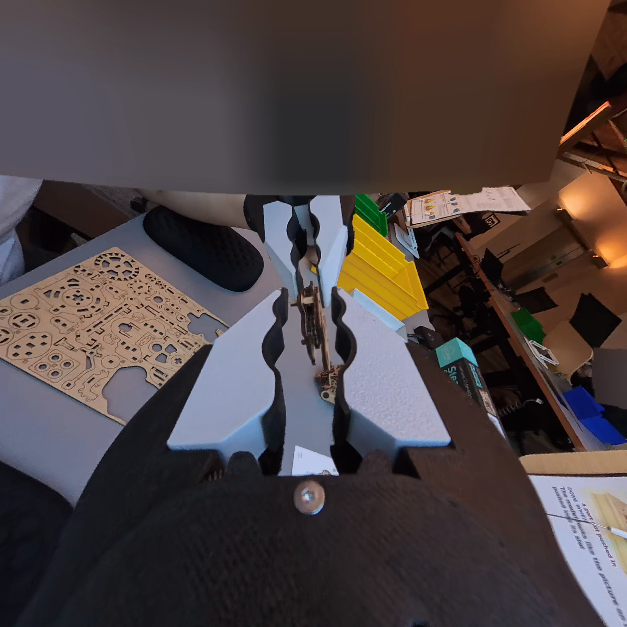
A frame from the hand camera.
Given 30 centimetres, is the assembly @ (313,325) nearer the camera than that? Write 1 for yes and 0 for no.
1
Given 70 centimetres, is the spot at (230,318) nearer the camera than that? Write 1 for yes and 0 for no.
1
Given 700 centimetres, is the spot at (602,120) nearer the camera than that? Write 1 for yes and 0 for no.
1
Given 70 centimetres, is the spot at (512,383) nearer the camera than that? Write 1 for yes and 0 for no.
0
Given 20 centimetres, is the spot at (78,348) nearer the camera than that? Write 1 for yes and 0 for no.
0
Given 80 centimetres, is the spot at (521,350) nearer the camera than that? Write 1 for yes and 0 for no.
0
